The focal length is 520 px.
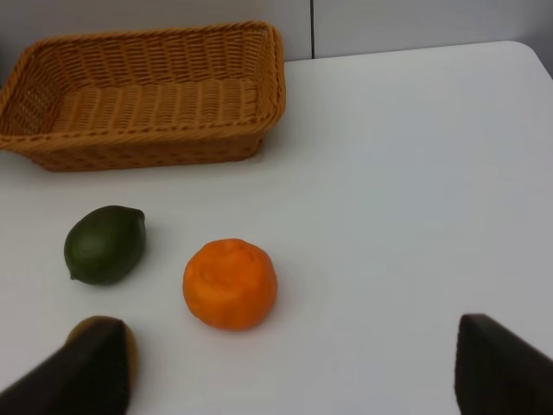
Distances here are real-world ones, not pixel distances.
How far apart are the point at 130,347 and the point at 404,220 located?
0.866 feet

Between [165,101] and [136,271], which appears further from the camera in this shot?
[165,101]

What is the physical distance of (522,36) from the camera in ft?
2.263

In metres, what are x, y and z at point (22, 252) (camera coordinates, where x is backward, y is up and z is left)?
(-0.492, -0.040, 0.237)

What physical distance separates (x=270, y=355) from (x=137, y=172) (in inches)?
10.17

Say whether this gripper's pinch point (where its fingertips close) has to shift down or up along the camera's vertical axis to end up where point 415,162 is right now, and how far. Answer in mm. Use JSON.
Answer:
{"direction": "up", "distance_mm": 78}

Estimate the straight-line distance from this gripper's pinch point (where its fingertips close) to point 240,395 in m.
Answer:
0.289

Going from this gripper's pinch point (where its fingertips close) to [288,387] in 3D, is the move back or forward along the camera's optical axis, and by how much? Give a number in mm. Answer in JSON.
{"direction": "forward", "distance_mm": 268}

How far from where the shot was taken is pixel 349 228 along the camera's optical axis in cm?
48.9

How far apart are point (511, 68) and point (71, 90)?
548 mm

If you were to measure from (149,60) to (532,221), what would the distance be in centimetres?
47.1

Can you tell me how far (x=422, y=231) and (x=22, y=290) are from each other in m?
0.357

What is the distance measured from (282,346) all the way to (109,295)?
158 millimetres

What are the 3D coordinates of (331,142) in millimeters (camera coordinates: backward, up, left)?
(-576, 72, -58)

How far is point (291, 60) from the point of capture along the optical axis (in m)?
0.700

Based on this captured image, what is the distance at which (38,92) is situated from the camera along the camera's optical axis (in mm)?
618

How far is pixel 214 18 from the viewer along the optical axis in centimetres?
65.4

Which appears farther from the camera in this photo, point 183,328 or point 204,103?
point 204,103

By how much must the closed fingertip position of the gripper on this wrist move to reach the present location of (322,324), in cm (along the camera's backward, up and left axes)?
(-30.2, -6.3, -3.3)

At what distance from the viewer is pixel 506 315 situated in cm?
41.7

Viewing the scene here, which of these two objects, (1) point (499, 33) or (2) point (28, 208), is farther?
(1) point (499, 33)

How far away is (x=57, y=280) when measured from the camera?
46.8 centimetres

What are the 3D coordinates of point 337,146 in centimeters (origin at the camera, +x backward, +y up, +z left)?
(-56.9, 6.7, -6.4)

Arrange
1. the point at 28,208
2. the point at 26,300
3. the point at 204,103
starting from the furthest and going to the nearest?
the point at 204,103
the point at 28,208
the point at 26,300

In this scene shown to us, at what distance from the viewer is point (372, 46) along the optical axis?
68.9 cm

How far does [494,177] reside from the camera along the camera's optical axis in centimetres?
52.3

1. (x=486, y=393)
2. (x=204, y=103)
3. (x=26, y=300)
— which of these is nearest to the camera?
(x=486, y=393)
